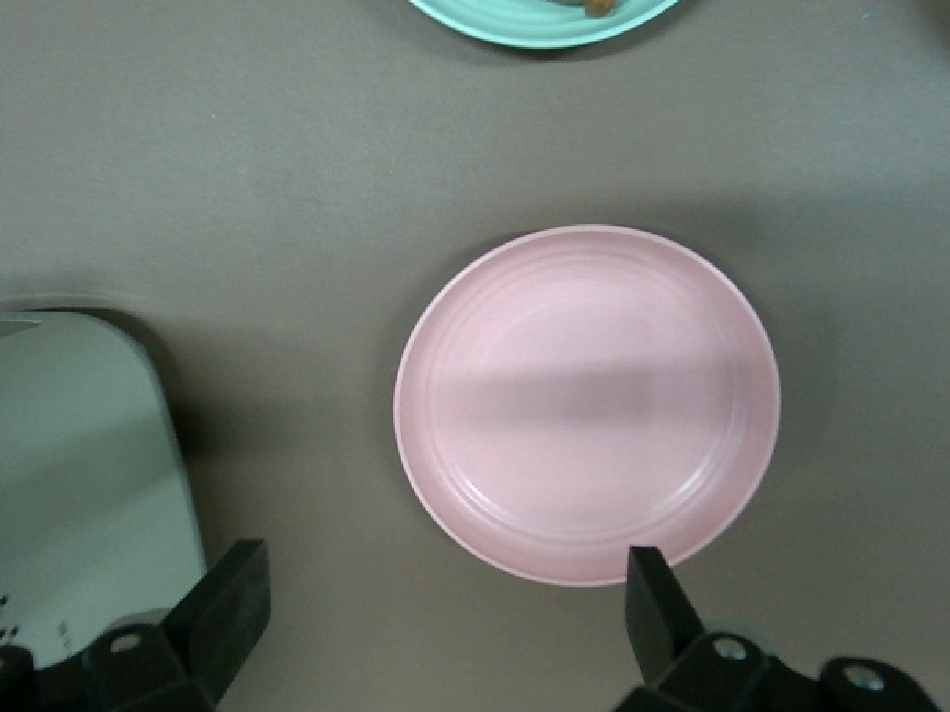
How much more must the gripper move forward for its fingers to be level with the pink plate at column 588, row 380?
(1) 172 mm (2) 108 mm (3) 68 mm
(1) 172 mm
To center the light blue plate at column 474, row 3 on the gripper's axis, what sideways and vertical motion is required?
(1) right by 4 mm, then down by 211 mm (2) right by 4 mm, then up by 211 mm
(2) right by 4 mm, then up by 211 mm
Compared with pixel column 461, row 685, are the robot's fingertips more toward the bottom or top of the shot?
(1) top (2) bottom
(1) top
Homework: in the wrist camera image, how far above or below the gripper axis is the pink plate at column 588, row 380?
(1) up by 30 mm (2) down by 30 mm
(1) up by 30 mm
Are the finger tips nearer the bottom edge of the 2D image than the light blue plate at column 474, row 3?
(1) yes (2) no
(1) yes
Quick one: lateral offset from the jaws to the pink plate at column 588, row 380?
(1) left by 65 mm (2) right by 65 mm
(2) right by 65 mm
